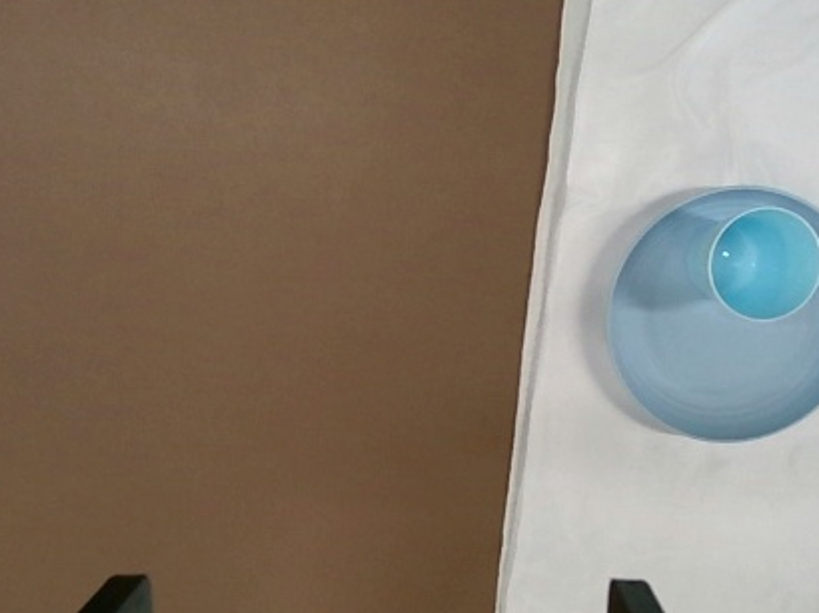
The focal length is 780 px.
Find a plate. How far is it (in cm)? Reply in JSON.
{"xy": [704, 378], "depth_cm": 61.3}
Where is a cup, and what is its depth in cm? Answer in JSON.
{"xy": [768, 264], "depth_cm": 56.9}
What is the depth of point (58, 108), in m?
0.585
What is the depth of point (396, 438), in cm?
63.2
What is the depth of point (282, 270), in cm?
60.7
